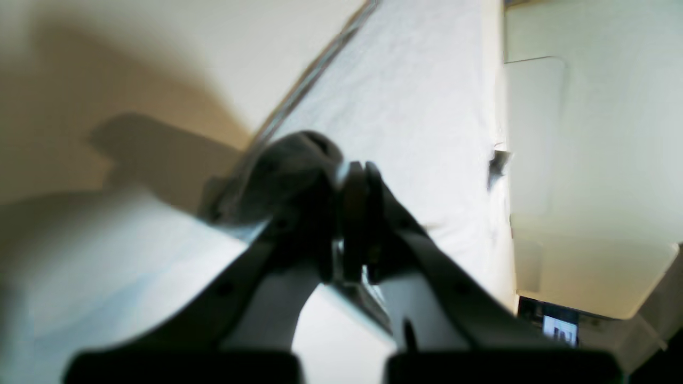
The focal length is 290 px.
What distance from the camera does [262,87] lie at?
0.134 metres

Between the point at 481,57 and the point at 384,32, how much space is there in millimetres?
267

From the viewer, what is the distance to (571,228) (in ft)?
2.366

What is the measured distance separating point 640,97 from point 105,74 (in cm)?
66.1

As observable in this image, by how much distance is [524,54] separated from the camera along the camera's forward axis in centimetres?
46.8

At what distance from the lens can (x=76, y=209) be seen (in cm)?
8.4

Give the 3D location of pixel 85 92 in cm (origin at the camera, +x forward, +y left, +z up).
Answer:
(8.4, 7.7, 3.0)

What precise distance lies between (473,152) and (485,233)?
0.596ft

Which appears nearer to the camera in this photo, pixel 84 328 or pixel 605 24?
pixel 84 328

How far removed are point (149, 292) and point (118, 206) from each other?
0.032 metres

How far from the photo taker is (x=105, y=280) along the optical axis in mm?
90

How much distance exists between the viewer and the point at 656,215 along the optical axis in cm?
60.8

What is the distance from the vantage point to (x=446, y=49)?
31.0cm

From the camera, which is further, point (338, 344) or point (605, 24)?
point (605, 24)

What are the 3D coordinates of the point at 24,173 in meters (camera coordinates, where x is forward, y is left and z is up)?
(0.075, 0.086, 0.006)

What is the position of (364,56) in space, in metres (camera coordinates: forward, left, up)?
(0.196, -0.011, 0.094)

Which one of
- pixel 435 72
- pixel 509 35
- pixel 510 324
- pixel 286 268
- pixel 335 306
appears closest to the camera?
pixel 510 324

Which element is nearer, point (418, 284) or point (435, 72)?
point (418, 284)

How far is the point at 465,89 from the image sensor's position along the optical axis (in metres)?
0.372

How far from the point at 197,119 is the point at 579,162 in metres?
0.708

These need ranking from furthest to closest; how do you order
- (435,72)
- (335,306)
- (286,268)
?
(435,72) > (335,306) > (286,268)

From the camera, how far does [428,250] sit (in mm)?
76

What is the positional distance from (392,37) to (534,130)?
479 millimetres
